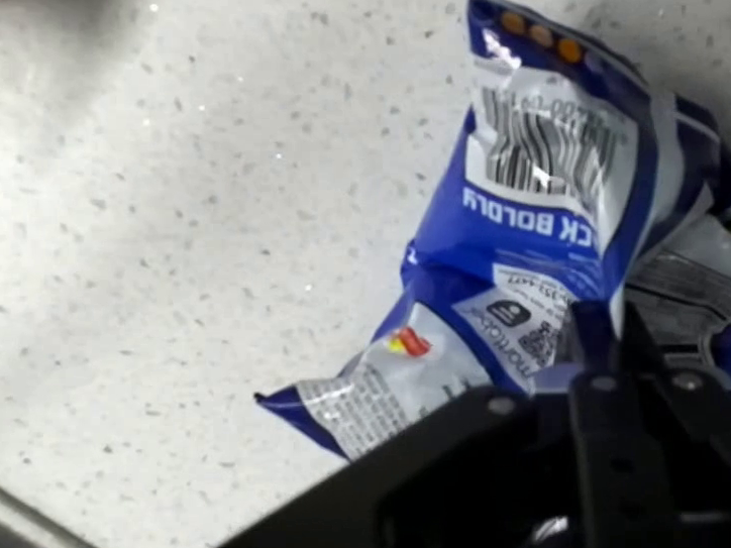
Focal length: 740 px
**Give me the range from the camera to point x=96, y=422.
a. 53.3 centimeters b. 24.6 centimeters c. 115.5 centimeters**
b

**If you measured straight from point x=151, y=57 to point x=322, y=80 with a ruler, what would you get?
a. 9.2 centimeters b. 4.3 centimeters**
b

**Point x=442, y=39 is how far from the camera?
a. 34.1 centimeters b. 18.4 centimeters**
b

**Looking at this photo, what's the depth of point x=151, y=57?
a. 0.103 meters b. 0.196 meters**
b

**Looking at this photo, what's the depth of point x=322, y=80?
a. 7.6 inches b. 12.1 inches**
a

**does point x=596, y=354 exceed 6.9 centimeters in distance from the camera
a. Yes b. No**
a

